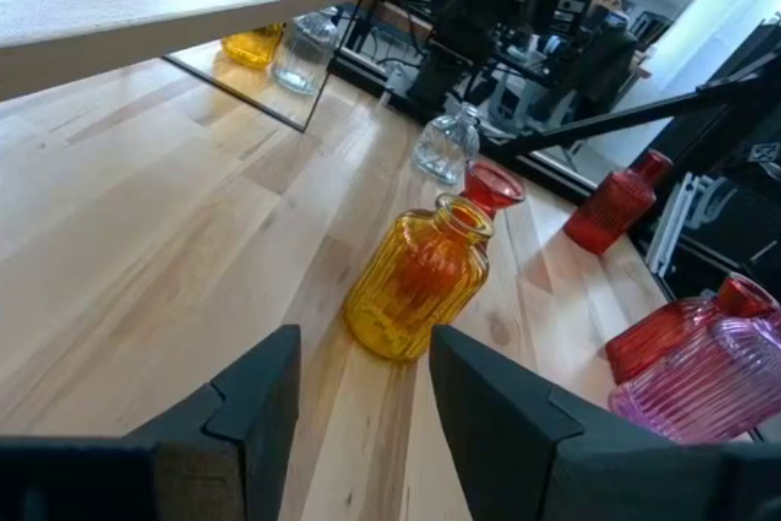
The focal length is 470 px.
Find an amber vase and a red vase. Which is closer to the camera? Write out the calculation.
Amber vase: at (424, 275), depth ≈ 24.9 cm
Red vase: at (611, 210), depth ≈ 54.9 cm
Comparison: 24.9 < 54.9
Answer: amber vase
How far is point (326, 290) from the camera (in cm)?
30.9
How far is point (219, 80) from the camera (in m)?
0.491
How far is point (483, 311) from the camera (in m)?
0.371
